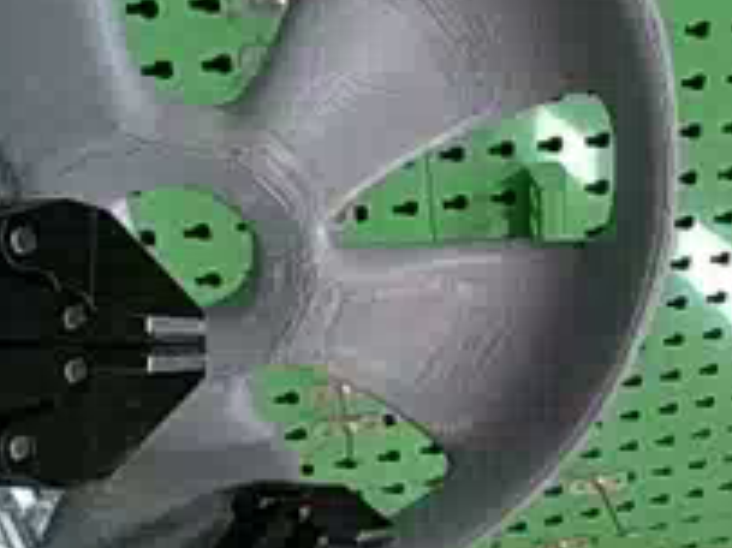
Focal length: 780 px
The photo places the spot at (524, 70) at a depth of 230 millimetres.
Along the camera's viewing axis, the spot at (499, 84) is 231 millimetres out.
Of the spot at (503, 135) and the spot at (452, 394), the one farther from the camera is the spot at (503, 135).
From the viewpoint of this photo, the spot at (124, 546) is 276 millimetres away.
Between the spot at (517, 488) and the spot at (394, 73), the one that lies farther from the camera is the spot at (517, 488).
